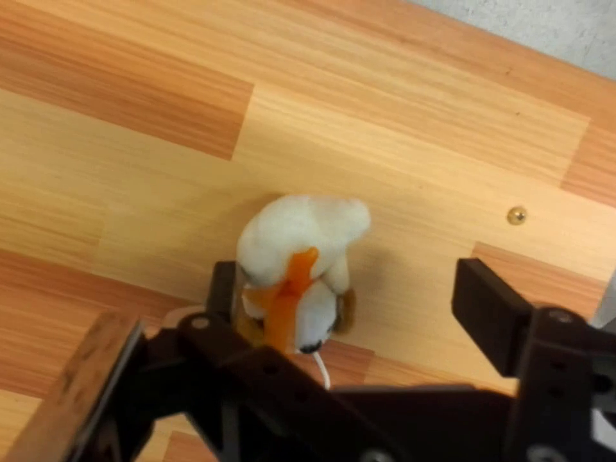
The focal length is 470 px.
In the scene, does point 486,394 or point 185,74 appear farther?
point 185,74

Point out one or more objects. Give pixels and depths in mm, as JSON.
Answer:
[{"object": "teddy bear", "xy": [289, 237], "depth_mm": 176}]

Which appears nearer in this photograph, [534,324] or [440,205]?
[534,324]

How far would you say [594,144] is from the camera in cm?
22.5

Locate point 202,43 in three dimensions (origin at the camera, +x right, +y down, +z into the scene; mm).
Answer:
(-44, -78, 192)

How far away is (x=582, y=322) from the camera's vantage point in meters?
0.12

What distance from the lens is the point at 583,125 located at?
0.22 metres

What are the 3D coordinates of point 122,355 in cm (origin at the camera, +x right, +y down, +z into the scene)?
(-4.0, 2.7, 10.0)

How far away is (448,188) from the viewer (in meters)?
0.22

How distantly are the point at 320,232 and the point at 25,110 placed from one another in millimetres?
133

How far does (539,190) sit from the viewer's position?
22.7cm

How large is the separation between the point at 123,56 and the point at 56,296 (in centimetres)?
11.2

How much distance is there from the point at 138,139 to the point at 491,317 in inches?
6.00

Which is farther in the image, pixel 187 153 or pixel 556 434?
pixel 187 153

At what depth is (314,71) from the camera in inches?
7.91

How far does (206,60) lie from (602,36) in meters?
0.84

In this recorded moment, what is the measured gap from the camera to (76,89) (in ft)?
0.62

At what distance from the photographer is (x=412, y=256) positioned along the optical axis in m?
0.23
